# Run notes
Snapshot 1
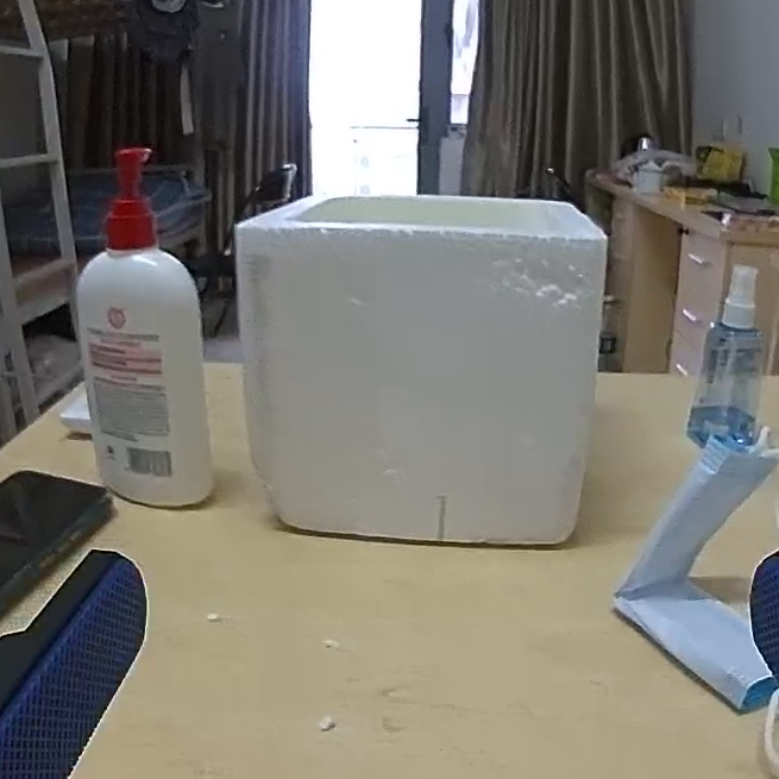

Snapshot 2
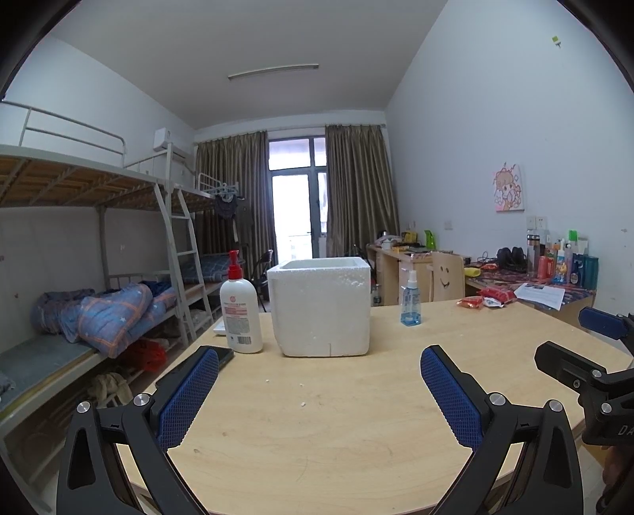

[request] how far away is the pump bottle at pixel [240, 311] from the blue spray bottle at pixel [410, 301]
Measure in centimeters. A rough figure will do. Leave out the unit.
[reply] 36
